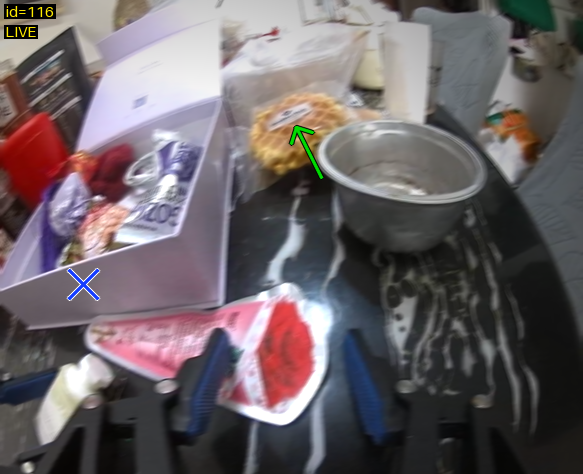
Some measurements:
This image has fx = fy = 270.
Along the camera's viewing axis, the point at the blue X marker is 5 inches out.
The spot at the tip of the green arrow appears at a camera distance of 8 inches.
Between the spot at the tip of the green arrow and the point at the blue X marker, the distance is 7 inches.
